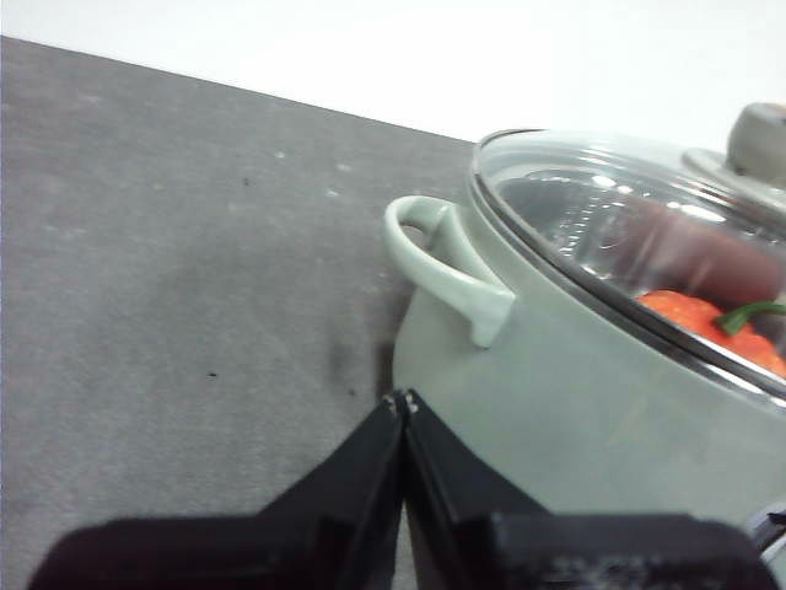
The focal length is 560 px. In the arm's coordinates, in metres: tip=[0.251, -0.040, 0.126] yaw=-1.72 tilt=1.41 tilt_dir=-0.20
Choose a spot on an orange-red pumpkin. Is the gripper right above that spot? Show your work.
Orange-red pumpkin: at (699, 318)
Going straight down, the gripper lands: below the image
Error right in the image ≈ 0.147 m
Error up in the image ≈ 0.119 m
Image right, in the arm's axes = (cos(yaw), sin(yaw)) = (cos(-1.72), sin(-1.72)) = (-0.149, -0.989)
Image up, in the arm's axes = (-sin(yaw), cos(yaw)) = (0.989, -0.149)
Move = error right × image right + error up × image up = 0.147 × (-0.149, -0.989) + 0.119 × (0.989, -0.149) = (0.096, -0.163) m
New position = tip + move = (0.251, -0.040) + (0.096, -0.163) = (0.347, -0.203) m
Distance to move = √(0.096² + (-0.163)²) = 0.189 m
Lined up (within 0.02 m)? 0.189 ≥ 0.02, so no
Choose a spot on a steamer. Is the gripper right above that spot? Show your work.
Steamer: at (577, 393)
Going straight down, the gripper lands: below the image
Error right in the image ≈ 0.061 m
Error up in the image ≈ 0.037 m
Image right, in the arm's axes = (cos(yaw), sin(yaw)) = (cos(-1.72), sin(-1.72)) = (-0.149, -0.989)
Image up, in the arm's axes = (-sin(yaw), cos(yaw)) = (0.989, -0.149)
Move = error right × image right + error up × image up = 0.061 × (-0.149, -0.989) + 0.037 × (0.989, -0.149) = (0.028, -0.066) m
New position = tip + move = (0.251, -0.040) + (0.028, -0.066) = (0.279, -0.106) m
Distance to move = √(0.028² + (-0.066)²) = 0.072 m
Lined up (within 0.02 m)? 0.072 ≥ 0.02, so no
